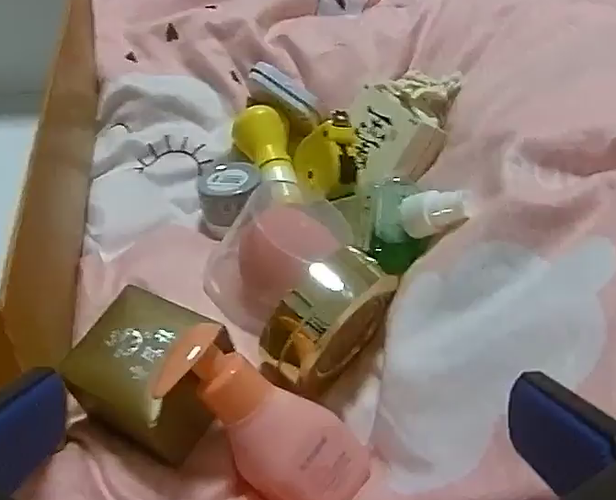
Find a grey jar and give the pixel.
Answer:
(228, 191)

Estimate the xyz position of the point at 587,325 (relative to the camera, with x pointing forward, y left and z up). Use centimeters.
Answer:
(25.0, -10.8, -3.0)

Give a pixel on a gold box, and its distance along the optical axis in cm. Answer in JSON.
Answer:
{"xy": [141, 375], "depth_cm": 28.5}

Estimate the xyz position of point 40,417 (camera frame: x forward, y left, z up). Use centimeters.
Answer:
(11.5, 4.8, -3.1)

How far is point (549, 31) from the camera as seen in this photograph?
0.41 meters

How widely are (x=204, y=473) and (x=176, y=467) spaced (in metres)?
0.01

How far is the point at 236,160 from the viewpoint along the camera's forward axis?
0.47 metres

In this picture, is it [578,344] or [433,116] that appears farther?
[433,116]

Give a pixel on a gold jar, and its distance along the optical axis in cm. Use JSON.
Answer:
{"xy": [329, 320], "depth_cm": 31.5}

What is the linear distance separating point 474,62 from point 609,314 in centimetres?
23.8

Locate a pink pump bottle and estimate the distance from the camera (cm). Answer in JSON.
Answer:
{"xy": [292, 448], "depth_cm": 28.0}

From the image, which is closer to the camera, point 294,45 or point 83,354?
point 83,354

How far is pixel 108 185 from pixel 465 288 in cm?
24.8

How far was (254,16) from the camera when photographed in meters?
0.49

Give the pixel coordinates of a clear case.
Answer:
(274, 246)

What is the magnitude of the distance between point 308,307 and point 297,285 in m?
0.01

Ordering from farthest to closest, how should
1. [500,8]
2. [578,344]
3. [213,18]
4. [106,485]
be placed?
[213,18] → [500,8] → [106,485] → [578,344]

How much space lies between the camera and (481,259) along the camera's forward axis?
12.13 inches

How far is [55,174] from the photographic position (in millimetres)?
318

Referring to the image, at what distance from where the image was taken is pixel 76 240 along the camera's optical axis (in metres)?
0.37

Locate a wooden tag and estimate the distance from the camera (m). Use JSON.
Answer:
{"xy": [389, 136], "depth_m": 0.410}

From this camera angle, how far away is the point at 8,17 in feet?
1.40

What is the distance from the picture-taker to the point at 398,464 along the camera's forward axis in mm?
290
